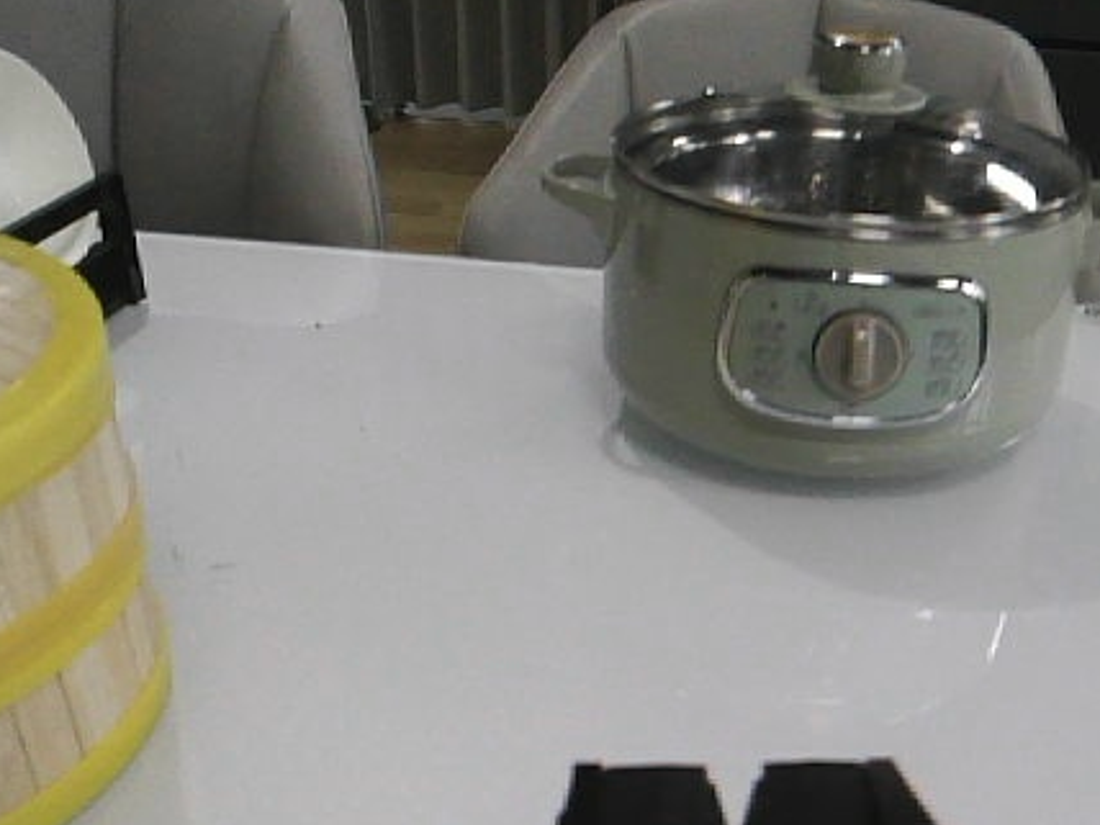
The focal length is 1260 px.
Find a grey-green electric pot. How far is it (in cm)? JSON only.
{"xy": [841, 286], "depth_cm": 54.1}
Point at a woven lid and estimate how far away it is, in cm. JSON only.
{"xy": [6, 340], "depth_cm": 38.3}
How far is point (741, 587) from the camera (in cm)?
54.1
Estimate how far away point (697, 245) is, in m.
0.56
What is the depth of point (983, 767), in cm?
44.7
